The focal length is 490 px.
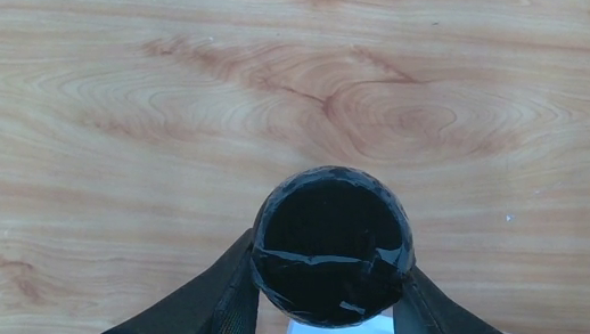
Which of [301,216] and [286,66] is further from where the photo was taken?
[286,66]

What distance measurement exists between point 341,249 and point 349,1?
0.16 metres

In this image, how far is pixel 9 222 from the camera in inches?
9.13

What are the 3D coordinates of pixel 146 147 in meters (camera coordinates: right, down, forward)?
(-0.068, -0.008, 0.235)

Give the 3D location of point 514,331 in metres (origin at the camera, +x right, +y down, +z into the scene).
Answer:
(0.103, 0.077, 0.217)

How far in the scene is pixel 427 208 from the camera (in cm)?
22.7

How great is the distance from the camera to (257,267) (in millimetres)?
120

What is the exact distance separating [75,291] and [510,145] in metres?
0.21

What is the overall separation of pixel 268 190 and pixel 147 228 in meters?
0.06

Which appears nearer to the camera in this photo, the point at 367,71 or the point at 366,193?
the point at 366,193

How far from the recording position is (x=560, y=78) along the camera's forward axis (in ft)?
0.77

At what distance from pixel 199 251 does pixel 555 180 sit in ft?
0.56

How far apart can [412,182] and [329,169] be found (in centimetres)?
11.4

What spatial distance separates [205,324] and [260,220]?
0.04 meters

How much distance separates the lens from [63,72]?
241mm

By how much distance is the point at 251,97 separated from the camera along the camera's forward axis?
23.7cm

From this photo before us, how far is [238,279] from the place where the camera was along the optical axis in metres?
0.11

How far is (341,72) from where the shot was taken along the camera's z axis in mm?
237

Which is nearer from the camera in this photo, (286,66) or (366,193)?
(366,193)

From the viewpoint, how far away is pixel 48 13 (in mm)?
245

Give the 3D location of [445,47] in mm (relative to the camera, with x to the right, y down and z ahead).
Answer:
(73, -58, 237)
